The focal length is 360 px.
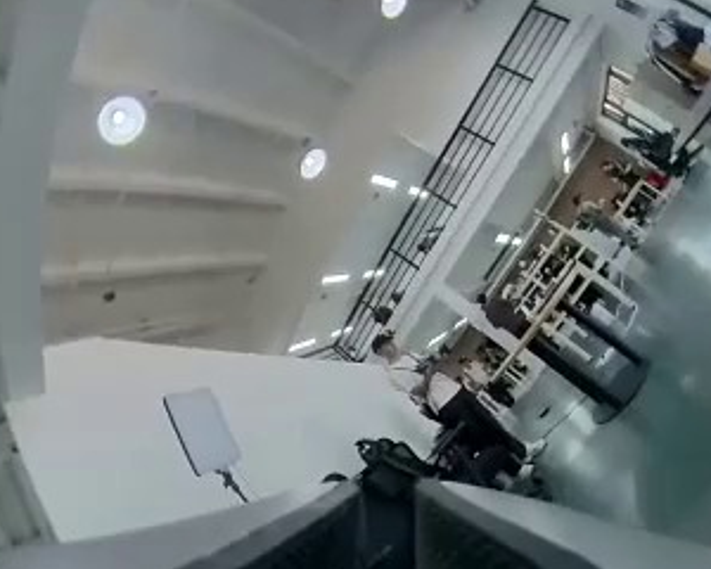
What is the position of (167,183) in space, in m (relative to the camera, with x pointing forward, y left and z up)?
(5.559, 3.136, 1.696)

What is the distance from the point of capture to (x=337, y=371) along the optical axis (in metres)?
4.85

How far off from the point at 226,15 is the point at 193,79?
104.3 cm

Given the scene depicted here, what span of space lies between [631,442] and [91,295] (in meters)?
7.40

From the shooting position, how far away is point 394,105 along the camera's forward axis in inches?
266.87

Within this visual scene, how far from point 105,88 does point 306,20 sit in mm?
3224

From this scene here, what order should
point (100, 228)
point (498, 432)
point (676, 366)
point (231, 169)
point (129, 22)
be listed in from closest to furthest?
point (676, 366) → point (498, 432) → point (129, 22) → point (100, 228) → point (231, 169)

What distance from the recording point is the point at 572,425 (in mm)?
2541

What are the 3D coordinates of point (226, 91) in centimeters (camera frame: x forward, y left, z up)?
(527.9, 208.8, 310.6)

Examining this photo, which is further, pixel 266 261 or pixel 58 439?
pixel 266 261

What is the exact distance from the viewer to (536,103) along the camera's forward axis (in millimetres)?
5440

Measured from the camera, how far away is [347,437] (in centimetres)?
347.2

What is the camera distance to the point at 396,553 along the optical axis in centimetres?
157.0

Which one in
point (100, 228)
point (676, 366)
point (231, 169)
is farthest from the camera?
point (231, 169)

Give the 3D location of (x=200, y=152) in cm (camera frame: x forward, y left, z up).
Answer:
(574.4, 265.2, 225.6)

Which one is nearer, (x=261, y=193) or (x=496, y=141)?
(x=496, y=141)

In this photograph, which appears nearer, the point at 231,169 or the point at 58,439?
the point at 58,439

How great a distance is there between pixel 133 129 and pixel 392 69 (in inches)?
198.12

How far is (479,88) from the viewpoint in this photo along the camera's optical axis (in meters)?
5.90

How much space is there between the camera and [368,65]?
664.8 centimetres

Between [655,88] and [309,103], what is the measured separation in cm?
614.7

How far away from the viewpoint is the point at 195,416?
162.7 centimetres

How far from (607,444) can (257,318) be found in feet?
27.40
